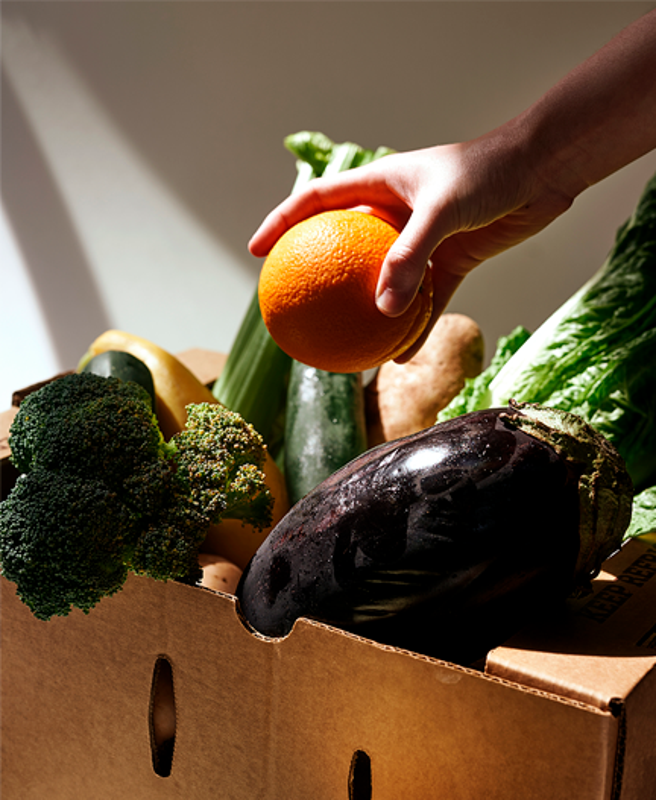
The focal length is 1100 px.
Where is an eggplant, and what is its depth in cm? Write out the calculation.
Position in the image: (444, 530)
Endpoints: (237, 597), (626, 472)
Size in the image = √((626 − 237)² + (597 − 472)²) = 409 px
Physical size ≈ 17.3 cm
Distance from the camera = focal length × physical size ÷ size in the image = 1100 × 17.3 ÷ 409 = 46.5 cm
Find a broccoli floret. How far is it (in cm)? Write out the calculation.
Position in the image: (87, 428)
Endpoints: (11, 428), (160, 431)
Size in the image = √((160 − 11)² + (431 − 428)²) = 149 px
Physical size ≈ 7.0 cm
Distance from the camera = focal length × physical size ÷ size in the image = 1100 × 7.0 ÷ 149 = 51.7 cm
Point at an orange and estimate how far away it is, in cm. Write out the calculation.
Position in the image: (336, 293)
Endpoints: (293, 226), (381, 363)
Size in the image = √((381 − 293)² + (363 − 226)²) = 163 px
Physical size ≈ 7.4 cm
Distance from the camera = focal length × physical size ÷ size in the image = 1100 × 7.4 ÷ 163 = 49.9 cm
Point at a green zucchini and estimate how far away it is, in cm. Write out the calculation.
Position in the image: (321, 425)
Endpoints: (296, 501), (333, 372)
Size in the image = √((333 − 296)² + (501 − 372)²) = 134 px
Physical size ≈ 8.5 cm
Distance from the camera = focal length × physical size ÷ size in the image = 1100 × 8.5 ÷ 134 = 69.8 cm
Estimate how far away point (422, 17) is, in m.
0.83
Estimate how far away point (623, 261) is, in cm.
70.1
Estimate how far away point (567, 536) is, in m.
0.46
